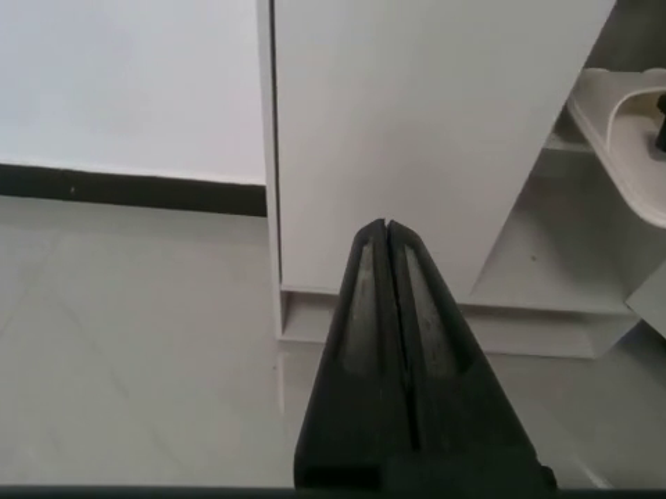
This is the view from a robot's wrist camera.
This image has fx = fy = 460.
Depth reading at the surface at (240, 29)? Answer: 665 millimeters
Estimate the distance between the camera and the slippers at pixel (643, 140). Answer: 445 millimeters
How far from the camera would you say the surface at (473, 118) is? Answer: 428 millimeters
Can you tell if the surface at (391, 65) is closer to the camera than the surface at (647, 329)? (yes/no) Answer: yes
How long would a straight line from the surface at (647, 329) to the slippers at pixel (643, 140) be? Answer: 521 millimeters
